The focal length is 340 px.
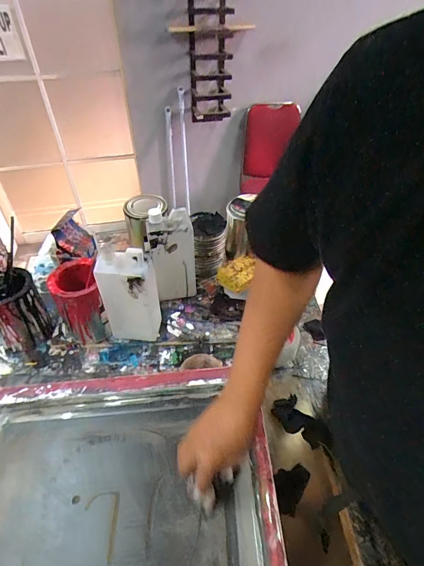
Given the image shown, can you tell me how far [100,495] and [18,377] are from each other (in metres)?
0.305

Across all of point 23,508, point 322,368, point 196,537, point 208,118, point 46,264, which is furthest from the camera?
point 208,118

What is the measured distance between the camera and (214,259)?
0.834m

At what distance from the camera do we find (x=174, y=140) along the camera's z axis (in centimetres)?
206.6

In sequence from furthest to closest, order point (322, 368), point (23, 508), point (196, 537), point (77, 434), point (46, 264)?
point (46, 264)
point (322, 368)
point (77, 434)
point (23, 508)
point (196, 537)

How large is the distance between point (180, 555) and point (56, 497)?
204mm

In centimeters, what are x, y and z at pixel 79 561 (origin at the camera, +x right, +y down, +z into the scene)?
(-17.6, 37.0, 44.7)

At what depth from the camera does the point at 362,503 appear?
0.509 m

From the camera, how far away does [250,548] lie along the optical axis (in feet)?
1.412

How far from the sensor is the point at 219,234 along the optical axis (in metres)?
0.788

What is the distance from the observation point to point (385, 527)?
487mm

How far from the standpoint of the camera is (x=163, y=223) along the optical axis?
2.248ft

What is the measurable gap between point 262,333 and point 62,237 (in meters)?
0.493

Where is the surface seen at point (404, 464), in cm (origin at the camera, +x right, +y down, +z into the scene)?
(30.0, 28.3, 52.4)

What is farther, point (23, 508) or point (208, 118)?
point (208, 118)

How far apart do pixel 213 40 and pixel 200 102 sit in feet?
1.659

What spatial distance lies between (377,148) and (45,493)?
662 millimetres

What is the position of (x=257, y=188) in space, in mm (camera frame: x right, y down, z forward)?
(286, -589, 2098)

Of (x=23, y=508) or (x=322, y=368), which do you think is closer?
(x=23, y=508)

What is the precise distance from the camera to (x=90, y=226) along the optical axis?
2387 mm

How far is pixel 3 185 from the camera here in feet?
6.737

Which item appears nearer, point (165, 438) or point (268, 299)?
point (268, 299)

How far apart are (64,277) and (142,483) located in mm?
410
